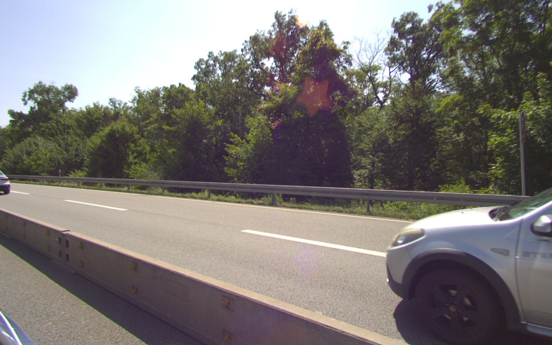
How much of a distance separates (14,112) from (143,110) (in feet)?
108

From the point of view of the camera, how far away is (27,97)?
63.8m

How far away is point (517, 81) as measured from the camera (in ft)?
56.7

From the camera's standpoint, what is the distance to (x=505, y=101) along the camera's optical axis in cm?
1610

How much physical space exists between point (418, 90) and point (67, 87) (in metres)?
64.1

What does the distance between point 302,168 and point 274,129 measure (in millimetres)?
2914

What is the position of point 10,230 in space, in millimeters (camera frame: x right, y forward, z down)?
(-5622, 6967, 1199)

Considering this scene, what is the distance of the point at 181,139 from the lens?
90.2ft

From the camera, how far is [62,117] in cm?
6561

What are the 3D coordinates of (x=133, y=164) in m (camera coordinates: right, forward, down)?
(-13.24, 30.47, -0.71)

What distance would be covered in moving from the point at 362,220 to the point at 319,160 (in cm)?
1021

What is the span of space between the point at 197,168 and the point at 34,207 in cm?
1200

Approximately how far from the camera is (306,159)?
1875 cm

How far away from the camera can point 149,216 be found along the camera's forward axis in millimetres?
10217

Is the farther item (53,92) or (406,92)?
(53,92)

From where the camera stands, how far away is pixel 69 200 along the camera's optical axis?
618 inches

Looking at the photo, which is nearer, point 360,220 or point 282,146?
point 360,220

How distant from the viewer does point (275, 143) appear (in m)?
19.0

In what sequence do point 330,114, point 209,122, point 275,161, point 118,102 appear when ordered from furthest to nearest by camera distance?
point 118,102, point 209,122, point 330,114, point 275,161

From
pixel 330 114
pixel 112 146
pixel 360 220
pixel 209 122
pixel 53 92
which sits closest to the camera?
pixel 360 220

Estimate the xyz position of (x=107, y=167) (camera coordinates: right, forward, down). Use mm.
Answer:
(-15396, 30043, -438)

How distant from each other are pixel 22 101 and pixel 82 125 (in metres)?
22.9

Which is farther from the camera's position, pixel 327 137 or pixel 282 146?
pixel 327 137
